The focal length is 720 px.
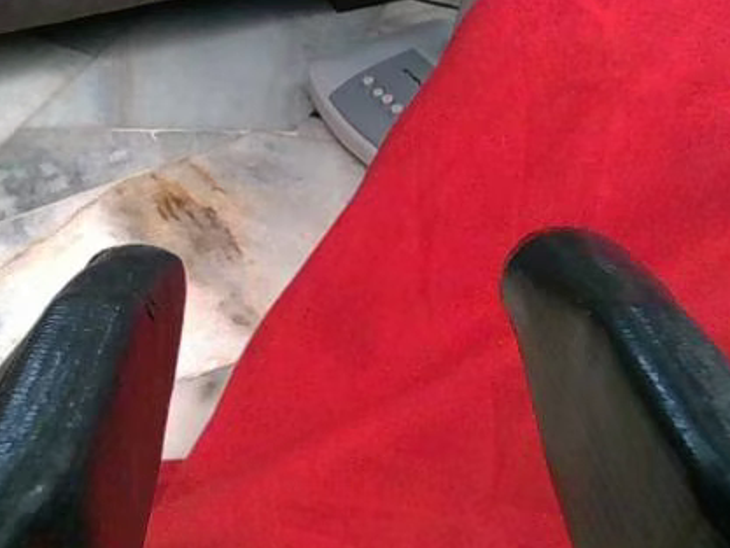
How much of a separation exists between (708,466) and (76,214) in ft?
2.36

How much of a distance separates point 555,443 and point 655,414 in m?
0.02

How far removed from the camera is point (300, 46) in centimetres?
88.7

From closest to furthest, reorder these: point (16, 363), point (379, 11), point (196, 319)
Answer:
point (16, 363)
point (196, 319)
point (379, 11)

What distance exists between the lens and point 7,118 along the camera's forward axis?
77.0 cm

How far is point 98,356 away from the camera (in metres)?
0.07

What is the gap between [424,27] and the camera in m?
0.84

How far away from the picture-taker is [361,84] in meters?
0.79

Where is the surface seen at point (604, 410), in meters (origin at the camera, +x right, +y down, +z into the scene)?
(0.024, 0.014, 0.076)

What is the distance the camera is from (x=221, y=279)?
2.211ft

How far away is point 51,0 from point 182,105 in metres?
0.18

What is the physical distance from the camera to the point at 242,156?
768 mm

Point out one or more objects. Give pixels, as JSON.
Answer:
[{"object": "red pillow", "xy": [506, 340]}]

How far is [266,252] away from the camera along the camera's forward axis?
0.70m

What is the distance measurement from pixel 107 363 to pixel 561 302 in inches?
2.07

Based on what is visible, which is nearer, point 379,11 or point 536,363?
point 536,363

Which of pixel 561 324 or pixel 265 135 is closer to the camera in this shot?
pixel 561 324

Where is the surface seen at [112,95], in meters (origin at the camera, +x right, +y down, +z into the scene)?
(-0.297, -0.210, 0.806)
